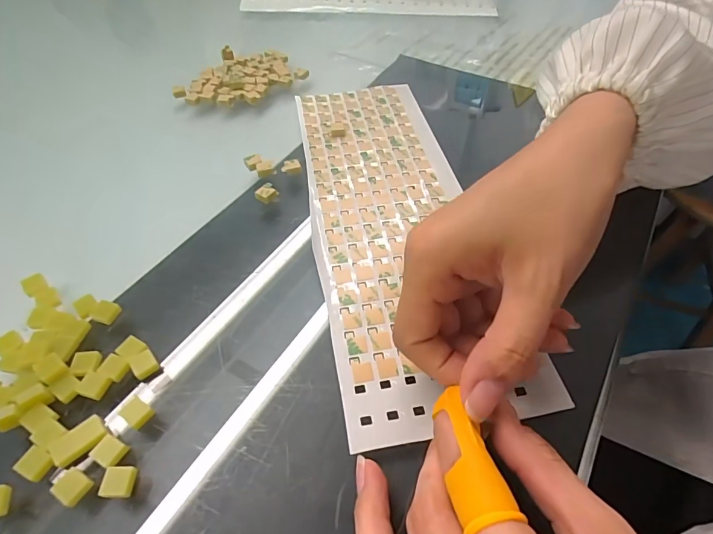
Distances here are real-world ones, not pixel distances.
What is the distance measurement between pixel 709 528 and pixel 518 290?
273mm

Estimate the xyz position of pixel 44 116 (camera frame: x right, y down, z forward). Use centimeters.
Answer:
(-73.2, -35.5, 96.8)

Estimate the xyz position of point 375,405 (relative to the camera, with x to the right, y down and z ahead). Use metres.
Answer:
(0.009, 0.063, 0.185)

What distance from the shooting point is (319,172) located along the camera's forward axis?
289 mm

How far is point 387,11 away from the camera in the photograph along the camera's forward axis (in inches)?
18.11

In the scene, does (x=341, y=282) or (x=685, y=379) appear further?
(x=685, y=379)

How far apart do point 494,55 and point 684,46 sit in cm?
25.2

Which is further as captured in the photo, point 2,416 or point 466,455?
point 2,416

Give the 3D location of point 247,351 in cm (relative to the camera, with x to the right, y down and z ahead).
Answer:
(-27.3, 21.3, 103.5)

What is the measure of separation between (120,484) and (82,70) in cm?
102.2

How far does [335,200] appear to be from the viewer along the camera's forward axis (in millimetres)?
272

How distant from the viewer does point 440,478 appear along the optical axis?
0.458 ft

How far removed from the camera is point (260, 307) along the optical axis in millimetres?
1024

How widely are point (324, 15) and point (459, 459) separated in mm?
478

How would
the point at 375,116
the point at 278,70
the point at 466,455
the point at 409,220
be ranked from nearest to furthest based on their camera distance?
1. the point at 466,455
2. the point at 409,220
3. the point at 375,116
4. the point at 278,70

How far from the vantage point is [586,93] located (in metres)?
0.19

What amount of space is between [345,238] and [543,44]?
1.080 ft

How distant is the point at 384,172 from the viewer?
0.952ft

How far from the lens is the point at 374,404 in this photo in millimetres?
186

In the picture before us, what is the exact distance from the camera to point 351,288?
0.744 feet

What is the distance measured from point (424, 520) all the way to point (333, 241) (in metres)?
0.16

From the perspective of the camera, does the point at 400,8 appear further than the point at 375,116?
Yes

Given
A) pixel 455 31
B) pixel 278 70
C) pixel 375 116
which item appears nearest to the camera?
pixel 375 116
